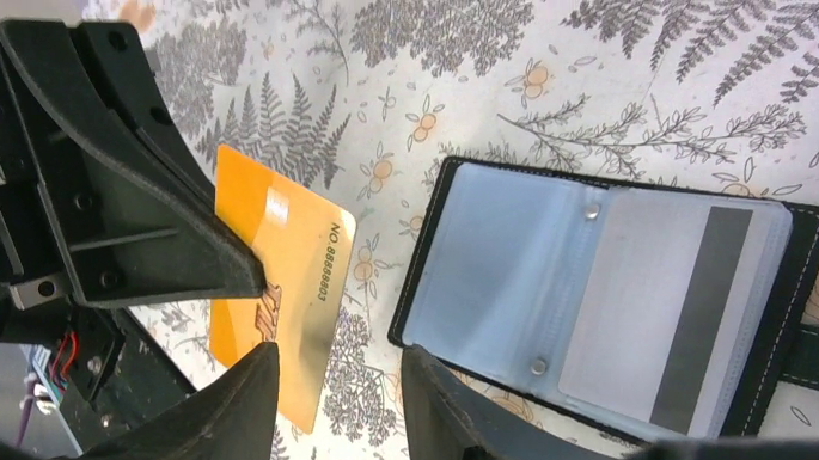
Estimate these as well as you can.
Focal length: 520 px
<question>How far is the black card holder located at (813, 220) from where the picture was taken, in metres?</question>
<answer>Approximately 0.180 m.</answer>
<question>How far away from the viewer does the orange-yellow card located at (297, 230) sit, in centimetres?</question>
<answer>Approximately 14.5 cm.</answer>
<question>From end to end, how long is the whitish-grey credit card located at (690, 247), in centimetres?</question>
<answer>Approximately 8.9 cm.</answer>
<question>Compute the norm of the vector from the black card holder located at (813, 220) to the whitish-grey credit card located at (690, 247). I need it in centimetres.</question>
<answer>Approximately 3.8 cm.</answer>
